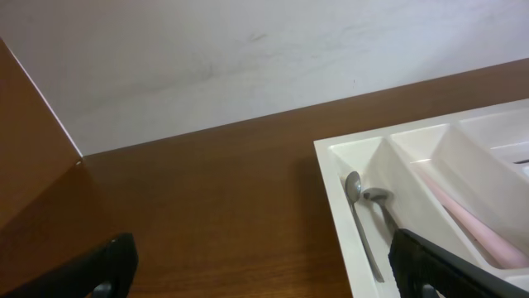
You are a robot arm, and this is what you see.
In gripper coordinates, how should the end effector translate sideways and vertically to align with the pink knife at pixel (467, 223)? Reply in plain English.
The alignment correction needed for the pink knife at pixel (467, 223) in the gripper's own frame is 20.0 cm right and 10.8 cm down.
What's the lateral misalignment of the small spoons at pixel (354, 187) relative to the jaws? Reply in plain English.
For the fingers to line up with the small spoons at pixel (354, 187), the hand should shift 10.8 cm right.
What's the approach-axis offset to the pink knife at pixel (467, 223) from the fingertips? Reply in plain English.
Along the tool axis, the pink knife at pixel (467, 223) sits beyond the tool tip by 13.3 cm.
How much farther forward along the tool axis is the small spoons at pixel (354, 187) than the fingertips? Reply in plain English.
In the gripper's forward direction, the gap from the tips to the small spoons at pixel (354, 187) measures 20.2 cm.
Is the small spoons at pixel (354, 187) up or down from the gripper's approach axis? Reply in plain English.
In the end effector's frame, the vertical direction toward the small spoons at pixel (354, 187) is down.
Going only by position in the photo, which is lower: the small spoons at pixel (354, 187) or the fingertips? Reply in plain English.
In the photo, the fingertips appear lower than the small spoons at pixel (354, 187).
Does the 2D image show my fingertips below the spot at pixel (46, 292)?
No.
